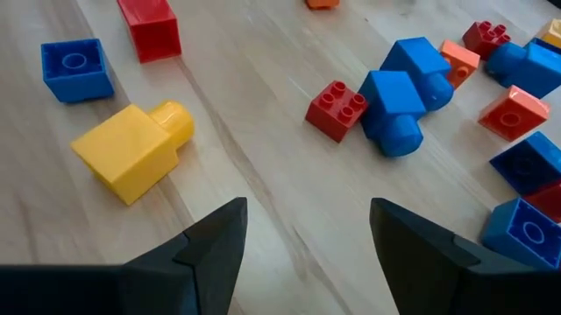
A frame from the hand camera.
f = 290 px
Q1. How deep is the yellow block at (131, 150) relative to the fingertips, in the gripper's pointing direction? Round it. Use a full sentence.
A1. To be level with the yellow block at (131, 150), the gripper must still advance 4 centimetres.

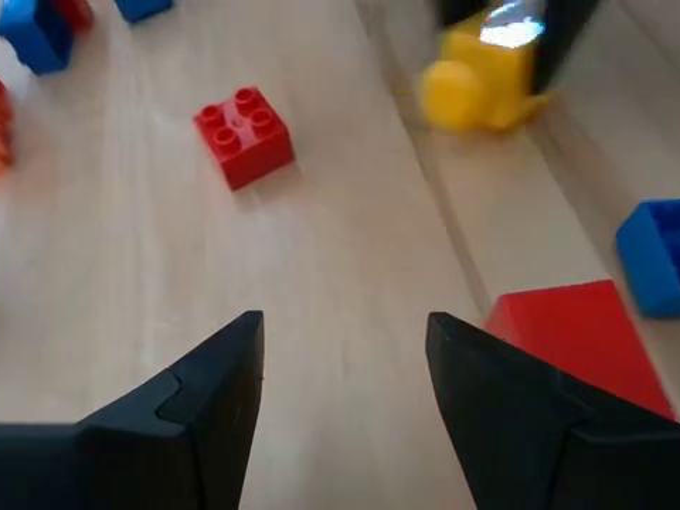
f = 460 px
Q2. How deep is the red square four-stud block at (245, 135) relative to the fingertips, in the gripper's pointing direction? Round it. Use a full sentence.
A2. To be level with the red square four-stud block at (245, 135), the gripper must still advance 10 centimetres.

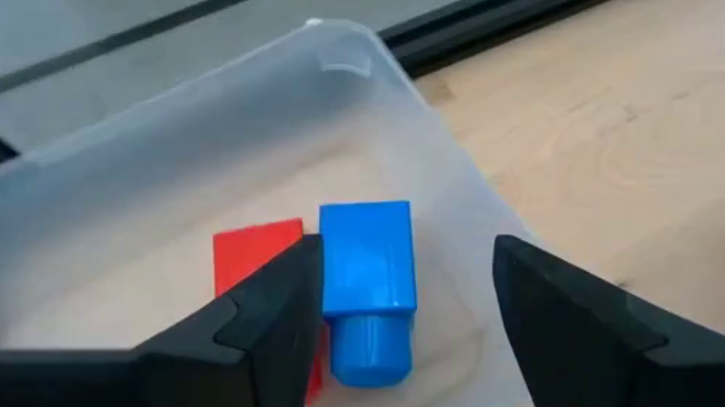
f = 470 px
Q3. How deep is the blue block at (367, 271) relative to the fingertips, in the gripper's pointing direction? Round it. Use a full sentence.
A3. To be level with the blue block at (367, 271), the gripper must still advance 3 centimetres.

